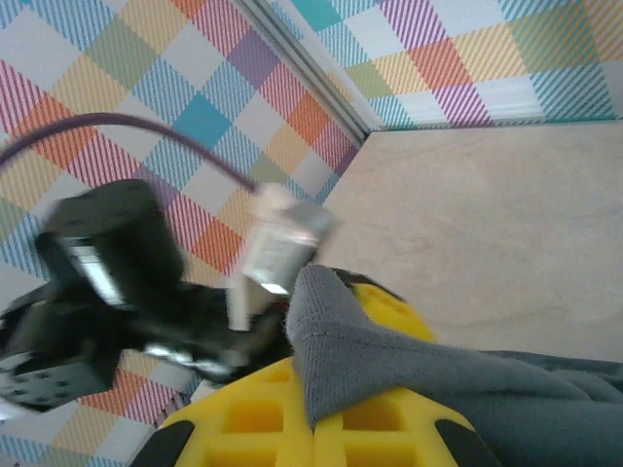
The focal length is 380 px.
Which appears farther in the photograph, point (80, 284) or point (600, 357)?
point (600, 357)

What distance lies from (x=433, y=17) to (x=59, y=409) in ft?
2.964

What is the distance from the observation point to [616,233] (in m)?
0.416

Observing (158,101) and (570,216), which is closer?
(570,216)

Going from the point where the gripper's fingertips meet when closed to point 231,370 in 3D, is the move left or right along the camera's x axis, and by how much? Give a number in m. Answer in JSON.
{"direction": "left", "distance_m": 0.045}

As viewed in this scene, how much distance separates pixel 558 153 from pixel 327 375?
0.582 metres

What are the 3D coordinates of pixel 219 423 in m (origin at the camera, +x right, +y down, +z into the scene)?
(-0.015, 0.032, 0.063)

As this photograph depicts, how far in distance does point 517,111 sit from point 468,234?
0.749 ft

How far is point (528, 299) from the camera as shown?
17.35 inches

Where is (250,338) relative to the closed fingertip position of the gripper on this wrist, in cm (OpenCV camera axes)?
(-3.3, 2.3, 12.4)

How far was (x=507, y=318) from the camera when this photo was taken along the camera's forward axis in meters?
0.443

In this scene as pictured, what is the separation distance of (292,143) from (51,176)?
463mm

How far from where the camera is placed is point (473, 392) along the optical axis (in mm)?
86

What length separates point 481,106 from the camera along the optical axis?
2.096 feet

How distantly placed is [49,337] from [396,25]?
2.021 ft

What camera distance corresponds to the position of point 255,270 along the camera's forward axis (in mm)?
206

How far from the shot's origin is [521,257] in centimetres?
47.4

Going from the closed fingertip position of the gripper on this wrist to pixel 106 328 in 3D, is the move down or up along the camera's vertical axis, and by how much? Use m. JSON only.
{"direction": "down", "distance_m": 0.025}

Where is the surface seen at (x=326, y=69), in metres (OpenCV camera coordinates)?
(0.042, -0.353, 0.812)

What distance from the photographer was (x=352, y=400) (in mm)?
70

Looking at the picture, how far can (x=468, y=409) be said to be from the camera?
8.4cm

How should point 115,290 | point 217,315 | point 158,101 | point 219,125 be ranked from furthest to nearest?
point 219,125
point 158,101
point 217,315
point 115,290

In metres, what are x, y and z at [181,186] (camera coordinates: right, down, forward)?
(-0.241, -0.093, 0.733)

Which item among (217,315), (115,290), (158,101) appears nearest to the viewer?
(115,290)

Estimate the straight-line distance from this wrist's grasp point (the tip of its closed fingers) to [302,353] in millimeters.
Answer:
16

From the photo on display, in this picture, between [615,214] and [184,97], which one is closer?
[615,214]

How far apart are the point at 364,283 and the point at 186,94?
0.591 m
